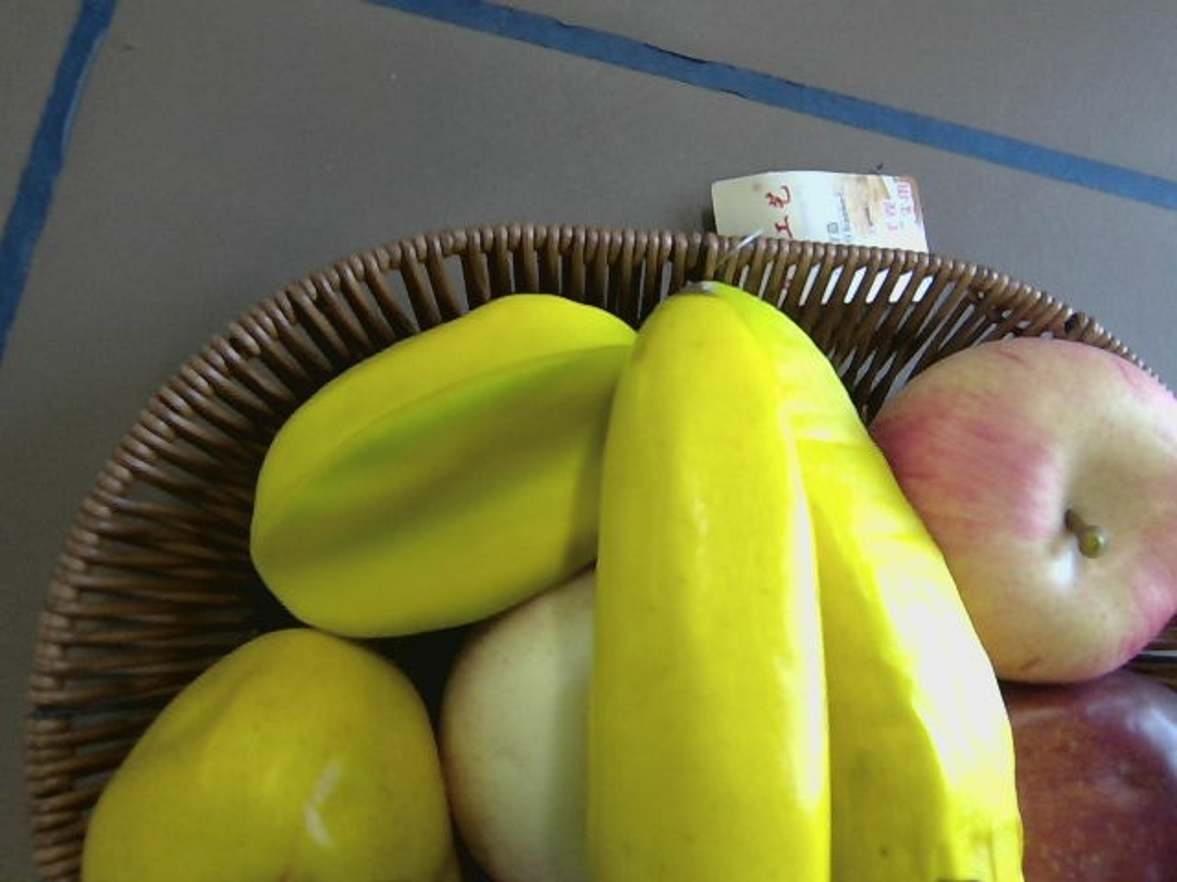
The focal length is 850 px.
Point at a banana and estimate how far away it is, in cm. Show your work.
Position in the image: (708, 770)
Edge pixels: (596, 588), (815, 588)
Span in pixels = 815 - 596 = 219 px
Real span: about 3.7 cm
Depth = focal length * real span / span in pixels = 850 * 3.7 / 219 = 14.4 cm
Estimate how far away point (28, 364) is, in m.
0.234
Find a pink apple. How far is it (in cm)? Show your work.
Position in the image: (1032, 445)
Edge pixels: (986, 345), (1144, 645)
Span in pixels = sqrt((1144 - 986)^2 + (645 - 345)^2) = 339 px
Real span: about 7.5 cm
Depth = focal length * real span / span in pixels = 850 * 7.5 / 339 = 18.8 cm
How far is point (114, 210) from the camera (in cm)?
24.2
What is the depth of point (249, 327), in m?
0.198
